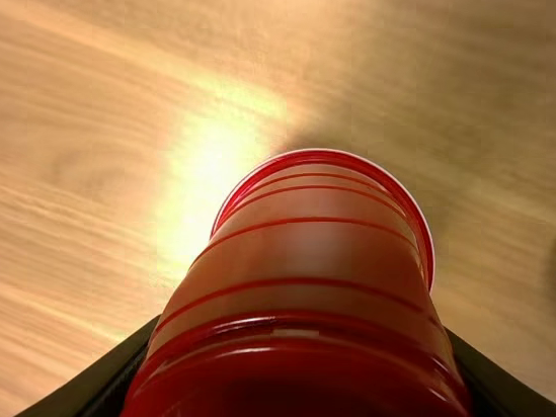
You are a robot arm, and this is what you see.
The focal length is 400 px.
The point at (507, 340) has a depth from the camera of 8 inches.
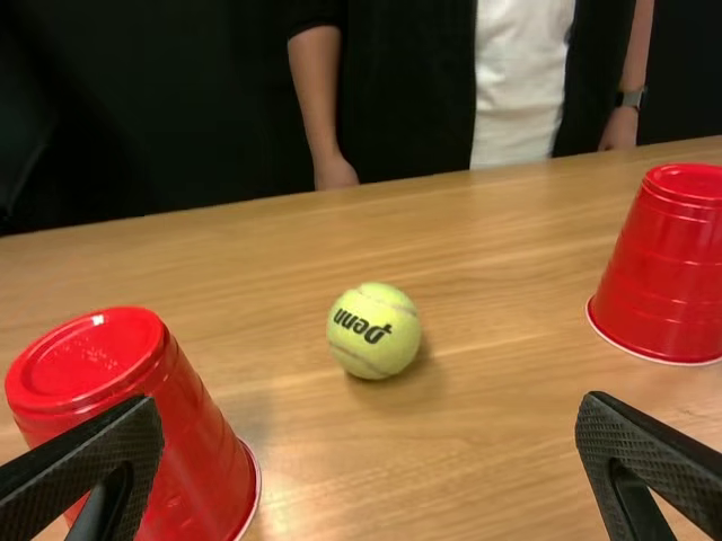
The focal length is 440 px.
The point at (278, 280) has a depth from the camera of 17 inches.
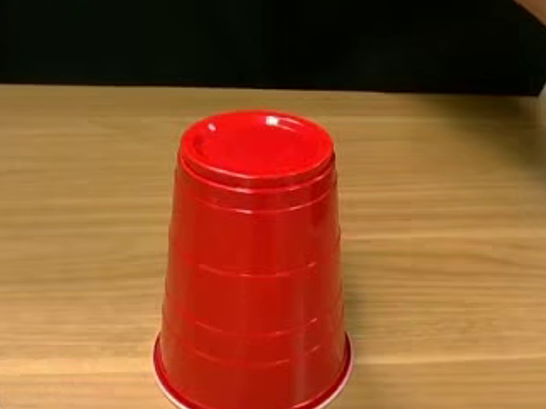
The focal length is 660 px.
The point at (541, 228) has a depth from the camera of 17 inches.
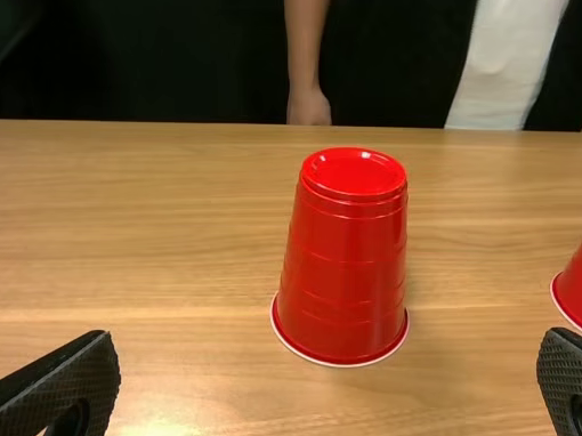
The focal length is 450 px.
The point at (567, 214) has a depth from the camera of 17 inches.
